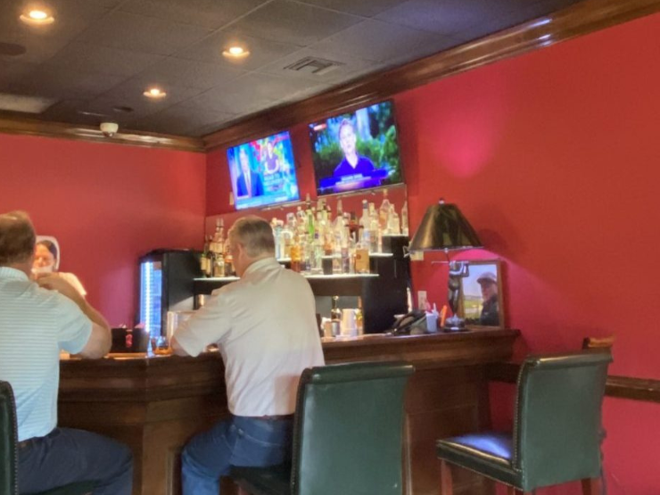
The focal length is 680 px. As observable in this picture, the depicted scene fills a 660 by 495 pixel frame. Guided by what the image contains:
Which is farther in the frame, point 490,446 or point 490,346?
point 490,346

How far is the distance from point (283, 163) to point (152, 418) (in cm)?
331

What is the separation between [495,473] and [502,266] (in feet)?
5.68

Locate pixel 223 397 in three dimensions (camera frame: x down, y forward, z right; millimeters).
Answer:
(631, 2739, -455)

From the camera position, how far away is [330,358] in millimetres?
3214

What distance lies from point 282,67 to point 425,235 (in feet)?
4.96

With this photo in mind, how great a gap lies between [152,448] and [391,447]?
958 millimetres

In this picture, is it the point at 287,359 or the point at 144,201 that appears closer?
the point at 287,359

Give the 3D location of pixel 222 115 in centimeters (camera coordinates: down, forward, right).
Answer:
(-109, 576, -94)

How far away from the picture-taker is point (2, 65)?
14.1 feet

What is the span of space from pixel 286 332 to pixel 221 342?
0.81ft

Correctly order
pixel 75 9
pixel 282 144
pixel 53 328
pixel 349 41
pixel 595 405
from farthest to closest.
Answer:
pixel 282 144 → pixel 349 41 → pixel 75 9 → pixel 595 405 → pixel 53 328

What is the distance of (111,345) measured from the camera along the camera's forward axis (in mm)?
2653

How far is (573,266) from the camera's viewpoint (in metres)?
3.83

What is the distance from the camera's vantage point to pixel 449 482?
2.91m

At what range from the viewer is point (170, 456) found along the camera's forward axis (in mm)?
2605

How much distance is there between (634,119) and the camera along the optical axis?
12.0 ft

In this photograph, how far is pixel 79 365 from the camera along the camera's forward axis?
2396 mm

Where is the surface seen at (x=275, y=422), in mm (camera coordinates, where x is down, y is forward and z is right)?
(651, 2438, -212)

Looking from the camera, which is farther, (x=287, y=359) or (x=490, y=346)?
(x=490, y=346)

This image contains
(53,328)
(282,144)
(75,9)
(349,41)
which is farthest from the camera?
(282,144)

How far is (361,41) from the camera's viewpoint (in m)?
4.20

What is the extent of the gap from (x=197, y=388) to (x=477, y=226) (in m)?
2.31
